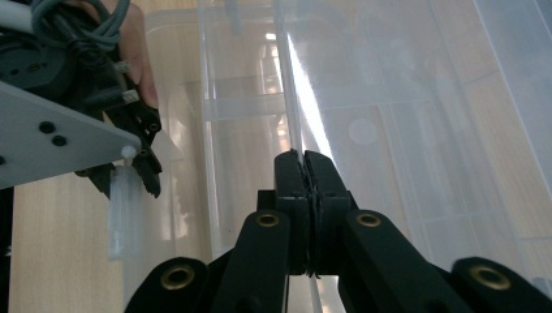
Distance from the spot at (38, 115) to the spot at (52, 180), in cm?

24.1

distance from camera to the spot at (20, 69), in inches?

4.1

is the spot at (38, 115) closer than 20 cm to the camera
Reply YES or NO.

YES

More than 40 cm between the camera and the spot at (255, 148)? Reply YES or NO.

NO

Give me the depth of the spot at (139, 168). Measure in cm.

20.3

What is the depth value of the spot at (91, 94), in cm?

11.9

